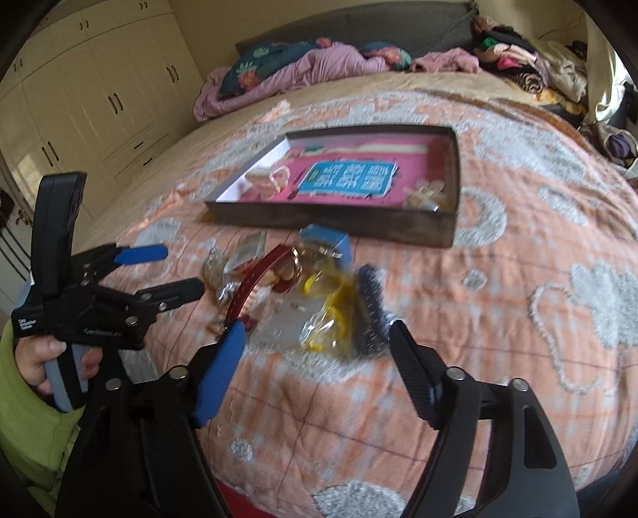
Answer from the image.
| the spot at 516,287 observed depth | 145 millimetres |
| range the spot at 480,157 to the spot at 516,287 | 227 millimetres |
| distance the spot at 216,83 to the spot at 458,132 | 1726 millimetres |
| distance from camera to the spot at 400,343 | 96 millimetres |
